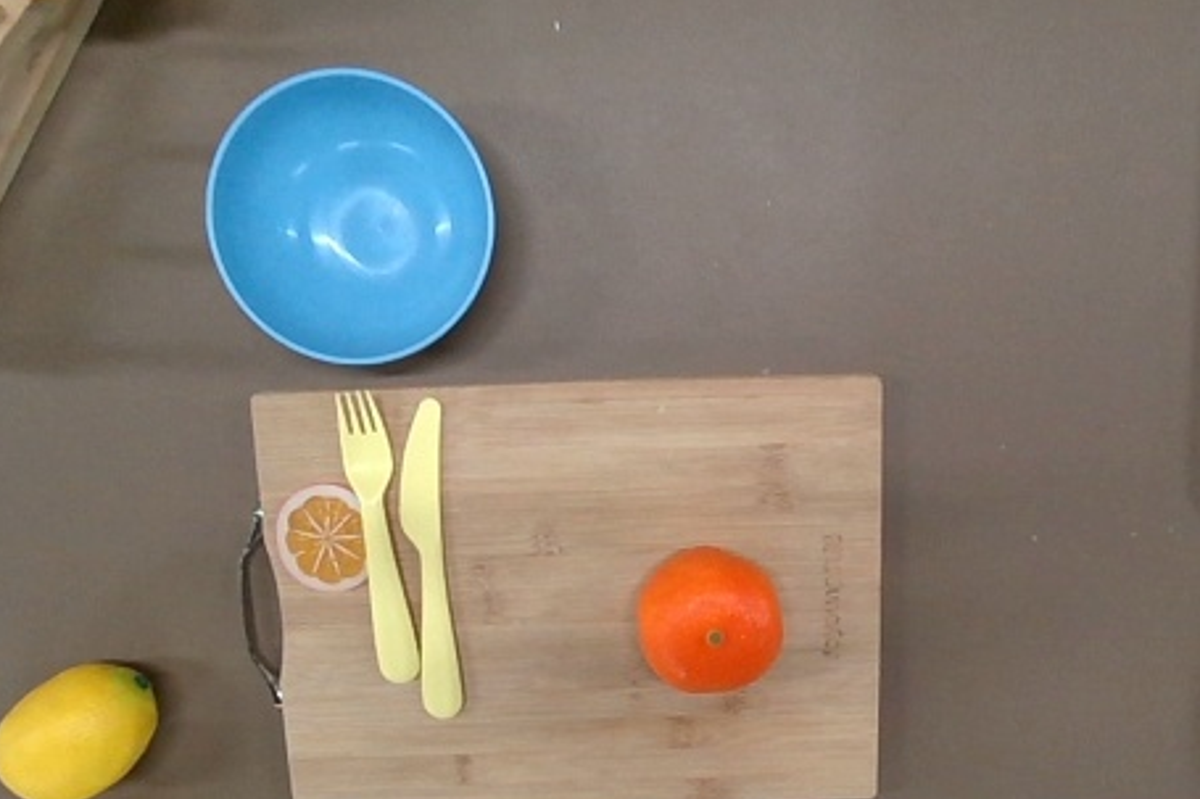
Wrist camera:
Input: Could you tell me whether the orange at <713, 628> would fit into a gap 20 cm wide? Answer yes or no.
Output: Yes.
